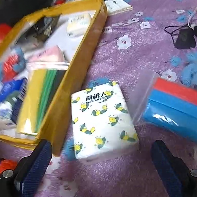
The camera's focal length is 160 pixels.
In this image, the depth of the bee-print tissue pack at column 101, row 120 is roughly 135 mm.
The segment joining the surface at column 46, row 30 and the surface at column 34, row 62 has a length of 127 mm.
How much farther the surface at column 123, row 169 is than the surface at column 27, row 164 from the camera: 45 mm.
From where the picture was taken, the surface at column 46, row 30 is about 306 mm away.
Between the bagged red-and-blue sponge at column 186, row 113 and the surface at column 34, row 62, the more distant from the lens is the surface at column 34, row 62.
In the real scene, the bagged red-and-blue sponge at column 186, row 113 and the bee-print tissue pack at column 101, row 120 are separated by 72 mm, point to point.
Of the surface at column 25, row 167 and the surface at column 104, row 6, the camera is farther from the surface at column 104, row 6.
